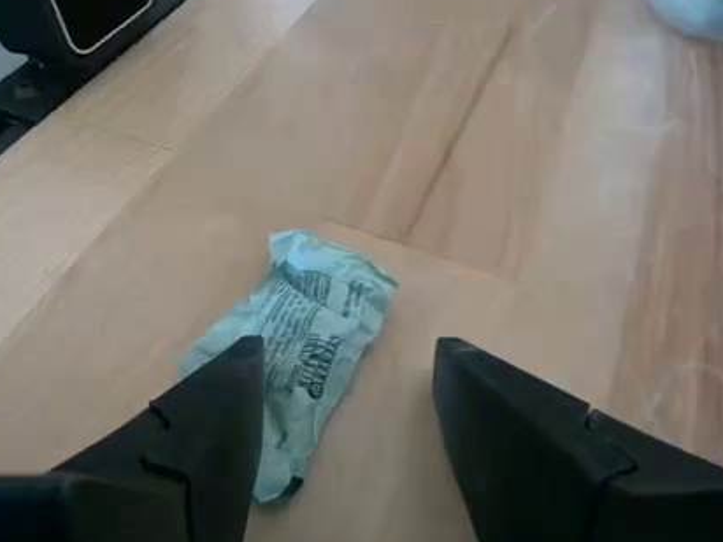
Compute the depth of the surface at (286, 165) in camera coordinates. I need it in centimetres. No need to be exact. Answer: 14
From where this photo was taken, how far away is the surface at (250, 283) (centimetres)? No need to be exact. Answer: 12
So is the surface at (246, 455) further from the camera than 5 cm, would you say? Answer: yes
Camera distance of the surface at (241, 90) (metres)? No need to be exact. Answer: 0.16
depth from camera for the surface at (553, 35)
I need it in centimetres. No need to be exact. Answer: 18
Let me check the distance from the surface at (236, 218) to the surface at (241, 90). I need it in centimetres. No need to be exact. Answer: 5
